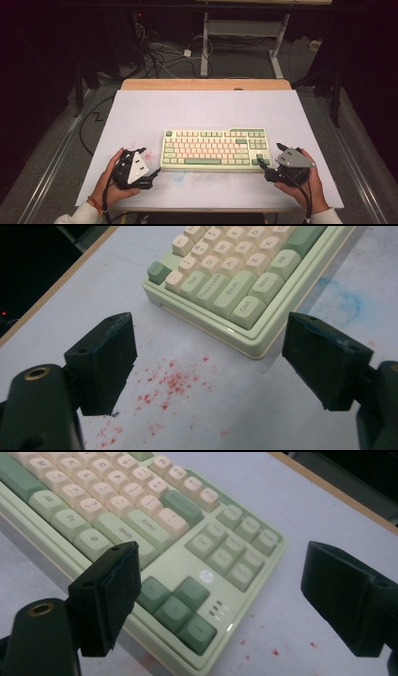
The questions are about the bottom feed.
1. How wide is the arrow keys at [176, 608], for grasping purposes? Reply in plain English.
The width of the arrow keys at [176, 608] is 16 mm.
